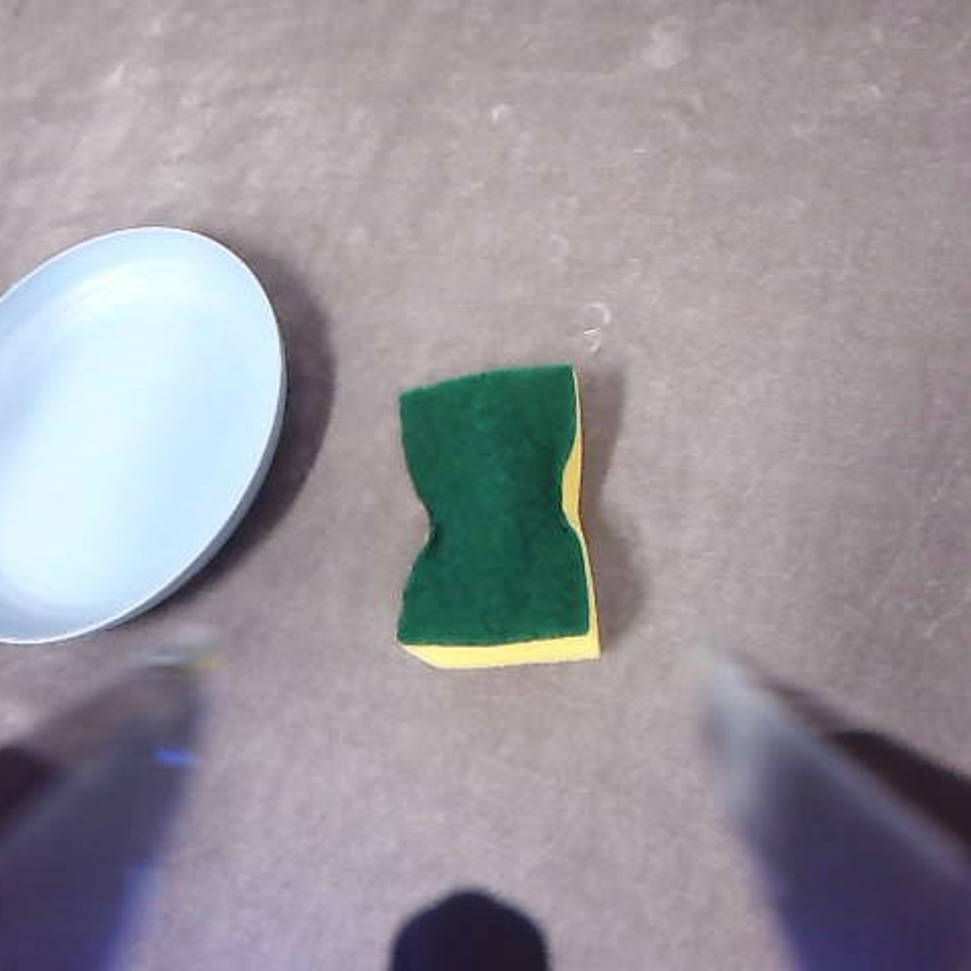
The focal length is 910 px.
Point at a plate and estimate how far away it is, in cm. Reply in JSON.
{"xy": [96, 439], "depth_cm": 43.4}
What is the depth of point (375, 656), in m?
0.349
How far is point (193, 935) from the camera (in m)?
0.054
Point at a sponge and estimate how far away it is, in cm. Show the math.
Location: (500, 591)
Edges: (478, 375), (500, 663)
Span in the image = sqrt((500 - 478)^2 + (663 - 375)^2) = 289 px
Real span: about 10.4 cm
Distance from the camera = focal length * real span / span in the image = 910 * 10.4 / 289 = 32.7 cm
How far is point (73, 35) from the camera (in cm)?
56.6
